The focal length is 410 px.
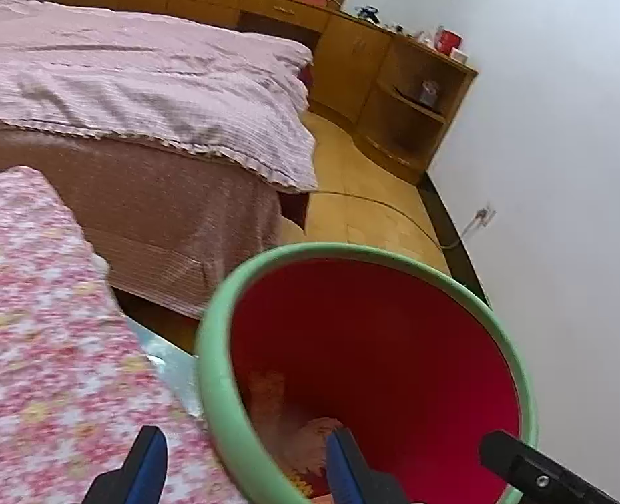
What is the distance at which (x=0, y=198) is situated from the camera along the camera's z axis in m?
0.269

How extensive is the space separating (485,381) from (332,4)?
3.254 meters

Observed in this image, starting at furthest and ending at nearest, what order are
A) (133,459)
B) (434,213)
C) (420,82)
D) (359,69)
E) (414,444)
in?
(359,69), (420,82), (434,213), (414,444), (133,459)

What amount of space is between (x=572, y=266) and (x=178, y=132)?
3.573 ft

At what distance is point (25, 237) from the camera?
24.1 centimetres

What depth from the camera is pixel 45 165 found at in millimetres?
632

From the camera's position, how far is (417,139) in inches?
96.16

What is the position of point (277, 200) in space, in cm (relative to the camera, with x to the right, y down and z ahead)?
(-6.0, -9.7, 76.9)

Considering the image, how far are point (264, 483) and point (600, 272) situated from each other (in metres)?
1.128

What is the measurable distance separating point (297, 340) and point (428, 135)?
2.277 metres

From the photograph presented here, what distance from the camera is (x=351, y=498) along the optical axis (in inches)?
3.21

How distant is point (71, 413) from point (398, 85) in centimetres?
261.2

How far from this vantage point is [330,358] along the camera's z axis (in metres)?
0.395

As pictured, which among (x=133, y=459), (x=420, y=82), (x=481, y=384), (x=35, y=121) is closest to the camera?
(x=133, y=459)

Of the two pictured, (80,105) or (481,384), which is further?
(80,105)

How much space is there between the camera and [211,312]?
0.222 m

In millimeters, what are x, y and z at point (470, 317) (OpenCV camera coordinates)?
(136, 49, 324)

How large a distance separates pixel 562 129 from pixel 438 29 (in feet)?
5.698

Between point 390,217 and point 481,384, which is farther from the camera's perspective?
point 390,217

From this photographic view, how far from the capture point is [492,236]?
1.515 metres

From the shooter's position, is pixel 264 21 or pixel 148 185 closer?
pixel 148 185

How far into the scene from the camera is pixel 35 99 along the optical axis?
646mm

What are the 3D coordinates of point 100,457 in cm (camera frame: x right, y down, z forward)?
(-9.3, 9.0, 14.9)
